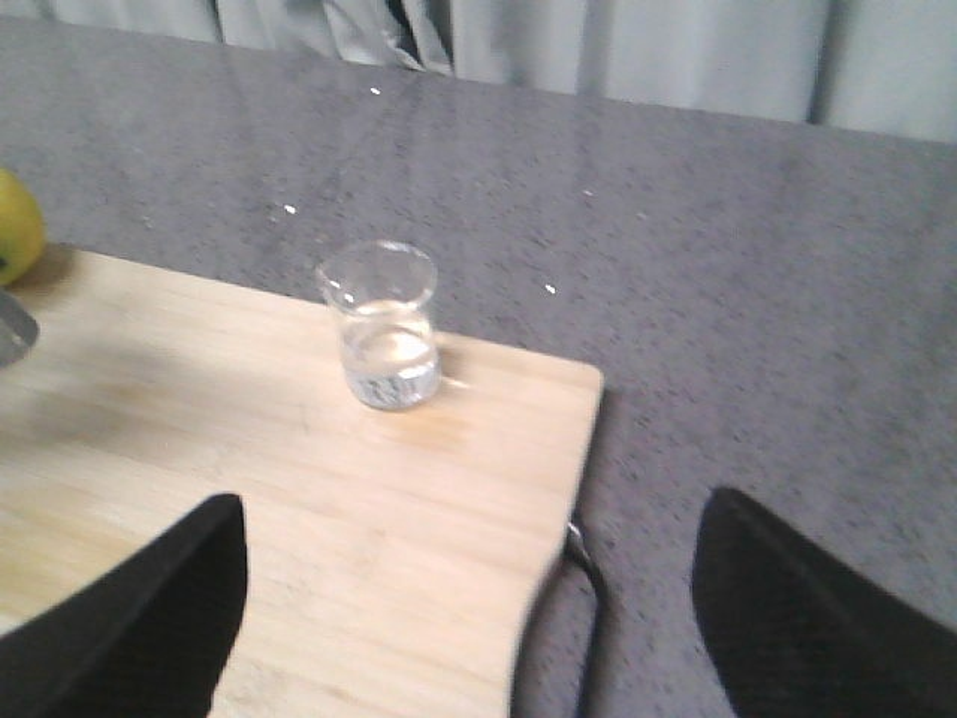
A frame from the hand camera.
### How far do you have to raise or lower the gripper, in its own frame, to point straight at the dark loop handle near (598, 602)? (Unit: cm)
The TCP, moving up or down in the gripper frame to center on the dark loop handle near (598, 602), needs to go 11.5 centimeters down.

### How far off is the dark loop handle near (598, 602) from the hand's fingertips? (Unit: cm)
Around 17.4 centimeters to the dark loop handle near (598, 602).

